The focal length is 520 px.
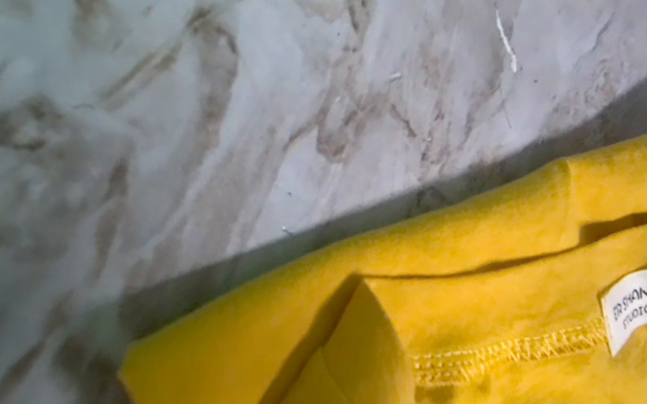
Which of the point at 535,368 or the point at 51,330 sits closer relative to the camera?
the point at 51,330

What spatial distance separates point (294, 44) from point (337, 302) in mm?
49

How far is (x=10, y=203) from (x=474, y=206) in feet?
0.322

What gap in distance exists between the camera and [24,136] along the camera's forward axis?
78 mm

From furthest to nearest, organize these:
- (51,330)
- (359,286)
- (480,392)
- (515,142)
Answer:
1. (515,142)
2. (480,392)
3. (359,286)
4. (51,330)

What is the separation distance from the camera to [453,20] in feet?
0.428

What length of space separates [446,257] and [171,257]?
0.202ft

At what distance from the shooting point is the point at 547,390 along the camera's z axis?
0.467 ft

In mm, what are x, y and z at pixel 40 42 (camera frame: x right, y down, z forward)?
(-44, -23, 78)

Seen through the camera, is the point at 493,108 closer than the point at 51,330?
No

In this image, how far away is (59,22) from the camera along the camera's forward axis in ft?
0.261

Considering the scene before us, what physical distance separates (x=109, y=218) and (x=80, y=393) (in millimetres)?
28

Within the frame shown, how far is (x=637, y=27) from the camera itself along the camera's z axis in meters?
0.183

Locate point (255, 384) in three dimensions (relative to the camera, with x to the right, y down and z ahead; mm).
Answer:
(-12, 30, 91)

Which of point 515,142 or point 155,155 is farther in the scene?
point 515,142

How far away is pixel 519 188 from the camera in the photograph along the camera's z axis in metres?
0.137

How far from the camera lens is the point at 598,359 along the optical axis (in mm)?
152

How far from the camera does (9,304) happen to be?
7.9 cm

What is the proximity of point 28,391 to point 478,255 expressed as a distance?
96 mm

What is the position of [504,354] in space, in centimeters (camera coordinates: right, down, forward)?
(4.5, 3.5, 13.1)

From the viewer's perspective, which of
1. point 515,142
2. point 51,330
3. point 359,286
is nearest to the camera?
point 51,330

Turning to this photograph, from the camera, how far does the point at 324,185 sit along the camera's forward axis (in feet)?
0.366

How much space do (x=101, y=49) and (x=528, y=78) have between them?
4.57 inches
